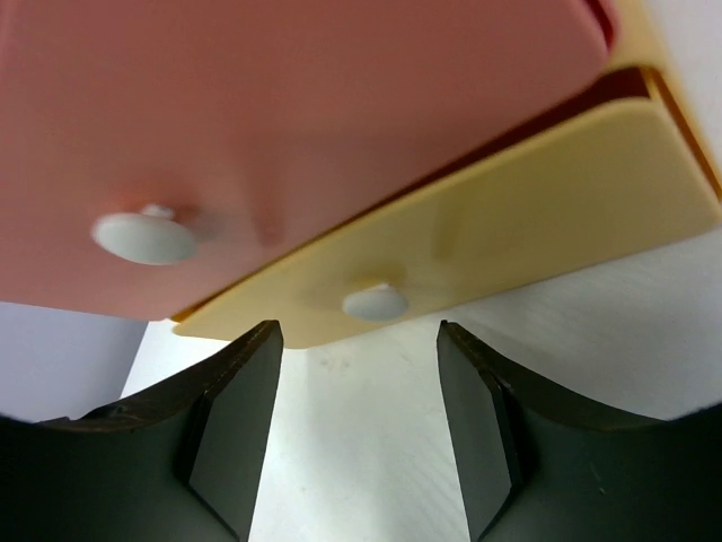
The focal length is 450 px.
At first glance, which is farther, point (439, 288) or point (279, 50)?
point (439, 288)

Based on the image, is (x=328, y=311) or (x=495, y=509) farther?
(x=328, y=311)

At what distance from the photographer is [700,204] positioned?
0.336ft

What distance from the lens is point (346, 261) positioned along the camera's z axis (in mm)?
126

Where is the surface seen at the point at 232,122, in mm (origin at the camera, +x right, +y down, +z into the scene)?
(-20, -24, 71)

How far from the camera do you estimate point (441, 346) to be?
13.9 cm

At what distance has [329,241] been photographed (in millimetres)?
114

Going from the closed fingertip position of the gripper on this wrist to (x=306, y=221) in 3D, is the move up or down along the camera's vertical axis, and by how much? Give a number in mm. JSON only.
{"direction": "up", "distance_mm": 32}

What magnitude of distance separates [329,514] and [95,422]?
0.159 metres

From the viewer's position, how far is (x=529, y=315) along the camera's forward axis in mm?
149

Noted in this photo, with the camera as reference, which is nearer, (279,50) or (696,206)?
(279,50)

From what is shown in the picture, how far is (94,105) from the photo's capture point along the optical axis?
66 millimetres

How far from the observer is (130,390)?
438 mm

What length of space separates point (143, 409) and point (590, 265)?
12.8 centimetres

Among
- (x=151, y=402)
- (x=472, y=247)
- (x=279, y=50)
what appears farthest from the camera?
(x=472, y=247)

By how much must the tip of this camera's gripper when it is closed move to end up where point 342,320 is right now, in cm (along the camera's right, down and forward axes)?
(-0.6, 0.0, 3.0)

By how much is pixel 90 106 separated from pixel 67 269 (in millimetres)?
77

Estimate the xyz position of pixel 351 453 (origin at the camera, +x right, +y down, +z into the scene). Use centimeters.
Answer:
(-0.3, 8.1, 19.5)

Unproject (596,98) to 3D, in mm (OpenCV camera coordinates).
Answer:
(41, -29, 76)

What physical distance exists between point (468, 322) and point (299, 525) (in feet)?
0.424

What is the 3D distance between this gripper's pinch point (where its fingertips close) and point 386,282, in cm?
2.0

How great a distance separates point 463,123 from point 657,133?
3.6 cm

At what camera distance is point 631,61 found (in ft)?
0.223

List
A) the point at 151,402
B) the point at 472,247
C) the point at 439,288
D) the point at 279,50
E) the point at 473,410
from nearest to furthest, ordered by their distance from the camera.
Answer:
the point at 279,50 → the point at 151,402 → the point at 473,410 → the point at 472,247 → the point at 439,288

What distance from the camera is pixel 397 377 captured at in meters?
0.186

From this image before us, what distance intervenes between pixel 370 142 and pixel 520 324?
9.9 centimetres

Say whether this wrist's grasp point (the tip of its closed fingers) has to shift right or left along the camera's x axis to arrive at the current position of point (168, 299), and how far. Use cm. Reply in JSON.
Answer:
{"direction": "left", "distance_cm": 6.6}
